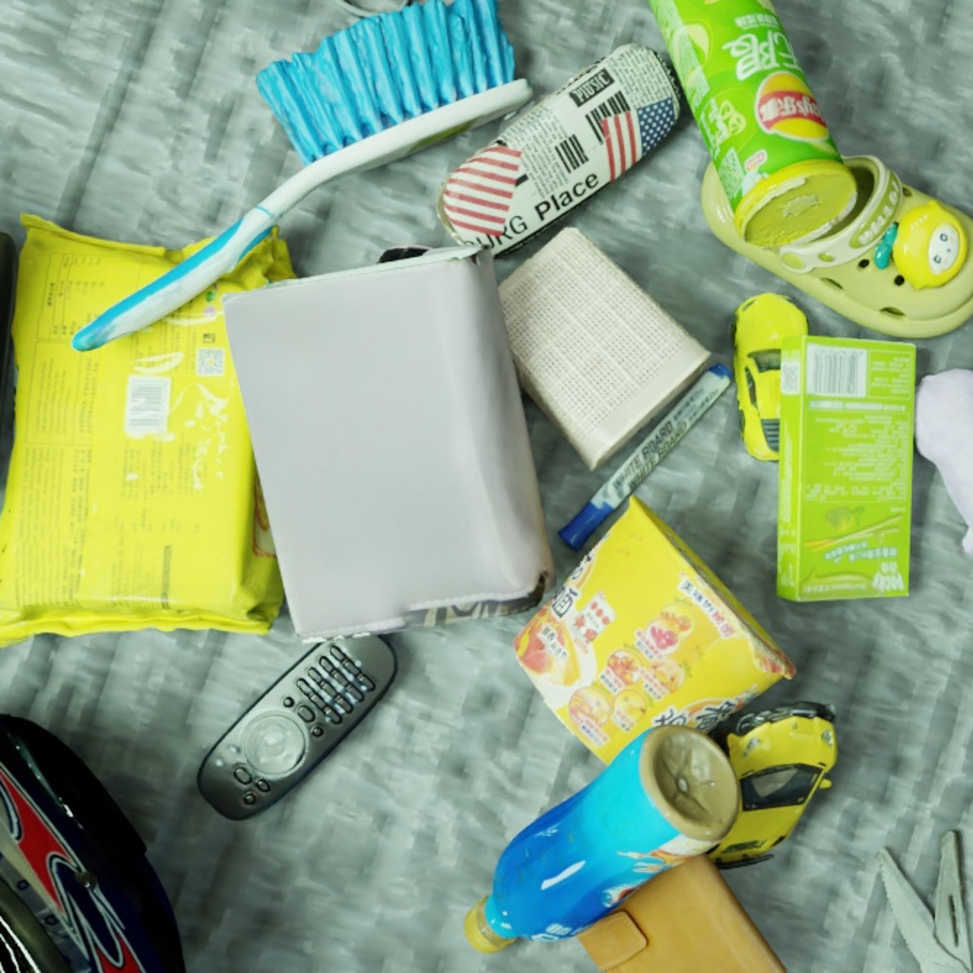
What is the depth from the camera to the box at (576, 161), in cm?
79.4
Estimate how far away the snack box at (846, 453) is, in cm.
80.6
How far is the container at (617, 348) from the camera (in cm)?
78.5
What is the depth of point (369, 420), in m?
0.687
